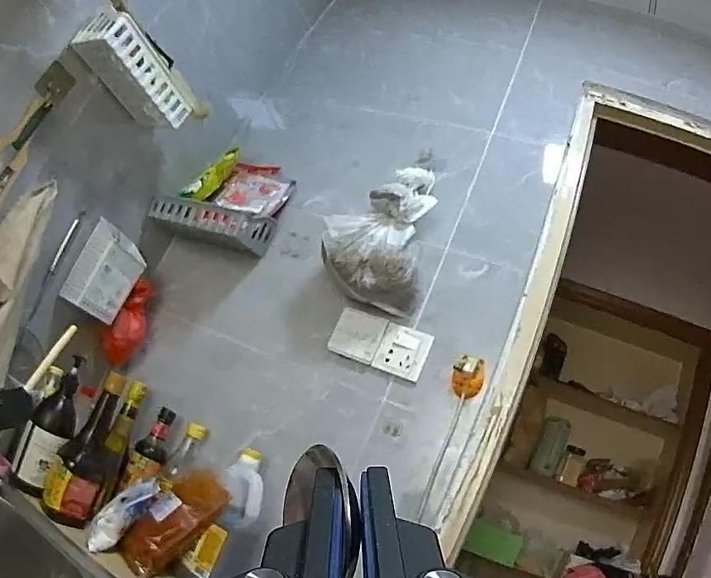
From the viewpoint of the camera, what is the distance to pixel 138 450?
834 millimetres

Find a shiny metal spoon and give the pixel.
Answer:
(309, 484)

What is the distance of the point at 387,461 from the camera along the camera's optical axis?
791mm

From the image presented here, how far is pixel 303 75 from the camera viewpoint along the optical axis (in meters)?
1.237

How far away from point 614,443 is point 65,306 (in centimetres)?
204.9

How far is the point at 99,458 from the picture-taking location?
730mm

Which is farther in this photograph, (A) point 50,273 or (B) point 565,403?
(B) point 565,403

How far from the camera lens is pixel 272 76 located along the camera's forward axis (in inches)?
49.10

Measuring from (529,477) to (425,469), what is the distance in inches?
53.70

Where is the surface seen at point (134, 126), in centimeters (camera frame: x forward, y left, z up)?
(90.6, 43.0, 33.2)

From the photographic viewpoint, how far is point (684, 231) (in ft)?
5.654

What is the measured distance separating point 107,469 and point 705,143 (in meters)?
1.382

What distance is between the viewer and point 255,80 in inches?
46.97

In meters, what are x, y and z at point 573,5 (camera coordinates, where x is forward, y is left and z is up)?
(1.145, -0.588, 0.790)

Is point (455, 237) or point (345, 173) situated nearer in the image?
point (455, 237)

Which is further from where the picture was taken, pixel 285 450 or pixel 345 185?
pixel 345 185

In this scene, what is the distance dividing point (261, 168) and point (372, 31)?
538mm

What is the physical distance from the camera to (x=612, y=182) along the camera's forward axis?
1.724m
